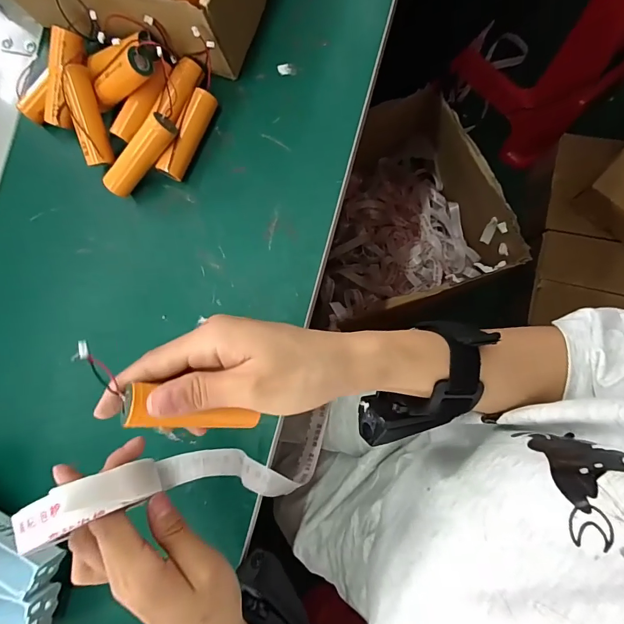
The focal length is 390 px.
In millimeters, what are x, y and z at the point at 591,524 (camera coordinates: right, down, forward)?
(119, 90, 168)

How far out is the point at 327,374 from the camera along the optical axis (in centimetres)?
19.6

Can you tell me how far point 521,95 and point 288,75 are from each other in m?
0.733

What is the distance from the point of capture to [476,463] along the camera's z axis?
0.235 m

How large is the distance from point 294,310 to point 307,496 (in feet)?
0.925

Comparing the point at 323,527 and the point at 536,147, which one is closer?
the point at 323,527

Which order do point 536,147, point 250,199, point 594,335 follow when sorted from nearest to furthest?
point 594,335
point 250,199
point 536,147

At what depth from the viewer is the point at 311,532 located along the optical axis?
0.461m

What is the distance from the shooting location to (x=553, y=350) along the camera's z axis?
0.260 m

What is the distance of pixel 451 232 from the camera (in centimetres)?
87.9

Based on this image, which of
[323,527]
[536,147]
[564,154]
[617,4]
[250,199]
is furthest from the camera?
[536,147]

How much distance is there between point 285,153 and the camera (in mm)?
321

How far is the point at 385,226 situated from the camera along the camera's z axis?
0.894m

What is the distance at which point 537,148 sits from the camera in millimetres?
898

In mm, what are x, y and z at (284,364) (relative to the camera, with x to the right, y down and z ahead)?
(-13, 26, 191)

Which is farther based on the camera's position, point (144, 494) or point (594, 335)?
point (594, 335)

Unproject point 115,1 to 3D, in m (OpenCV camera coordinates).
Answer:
(-0.139, -0.220, 0.279)

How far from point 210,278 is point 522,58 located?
1131 millimetres

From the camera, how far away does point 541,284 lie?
0.829 meters

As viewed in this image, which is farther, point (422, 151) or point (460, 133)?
point (422, 151)

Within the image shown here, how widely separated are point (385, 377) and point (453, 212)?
0.721 meters

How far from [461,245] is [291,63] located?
0.617 metres

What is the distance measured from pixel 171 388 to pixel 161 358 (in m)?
0.018
